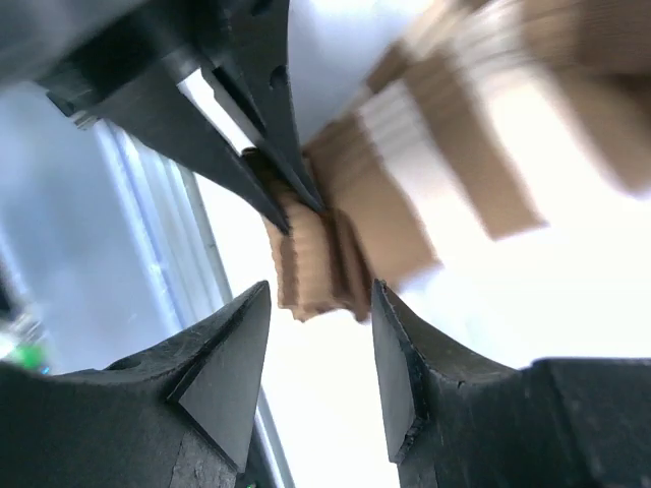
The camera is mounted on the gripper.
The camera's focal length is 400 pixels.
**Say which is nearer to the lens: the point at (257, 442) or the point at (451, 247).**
point at (451, 247)

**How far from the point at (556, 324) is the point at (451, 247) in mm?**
51

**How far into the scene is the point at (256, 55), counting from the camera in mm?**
111

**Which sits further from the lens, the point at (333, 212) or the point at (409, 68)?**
point at (333, 212)

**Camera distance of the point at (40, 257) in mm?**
516

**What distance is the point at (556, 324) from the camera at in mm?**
157

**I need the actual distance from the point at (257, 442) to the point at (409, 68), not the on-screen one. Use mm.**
296

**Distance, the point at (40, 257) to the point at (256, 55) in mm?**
549

